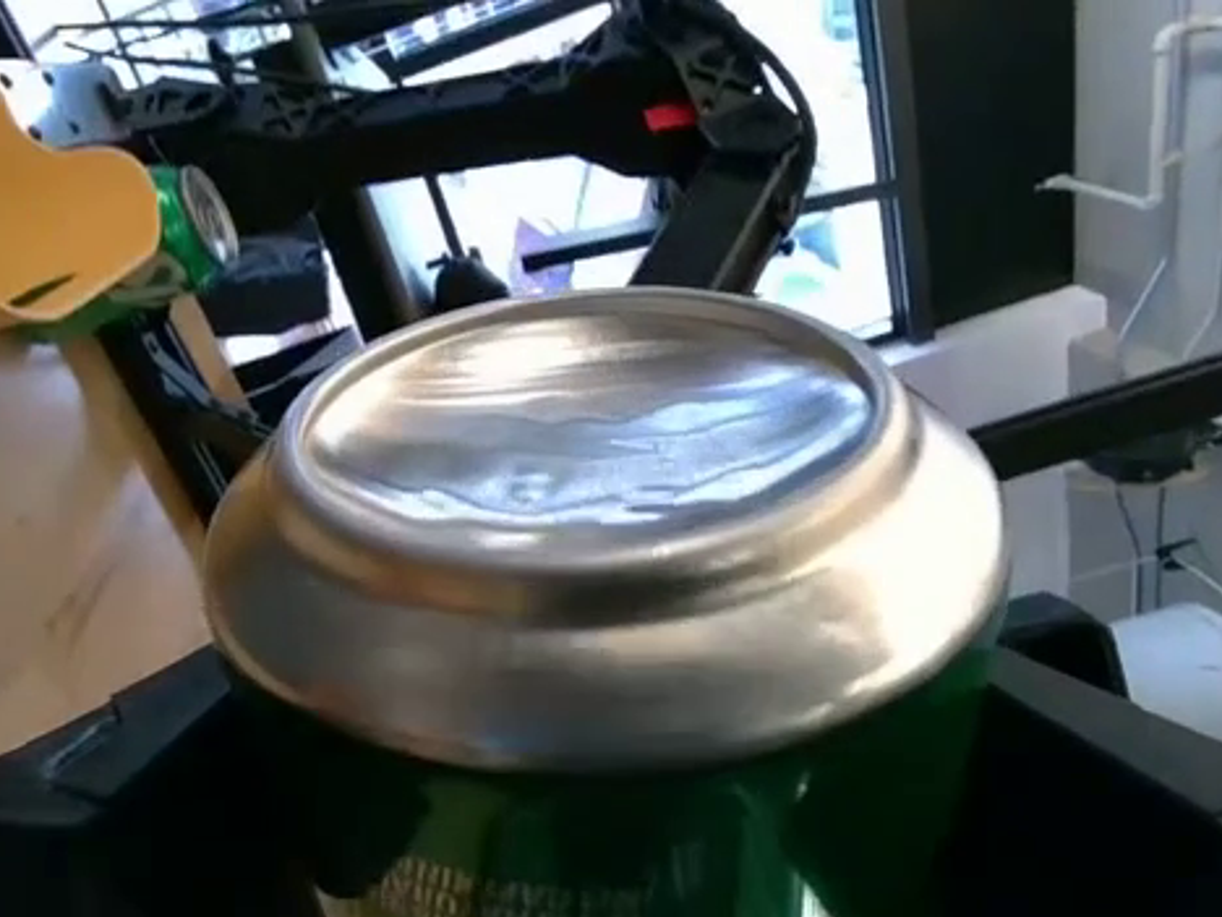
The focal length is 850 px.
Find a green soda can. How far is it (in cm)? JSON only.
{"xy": [604, 576], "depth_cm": 5.7}
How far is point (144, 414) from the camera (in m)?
0.534
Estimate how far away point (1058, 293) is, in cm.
323.6
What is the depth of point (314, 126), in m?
0.475
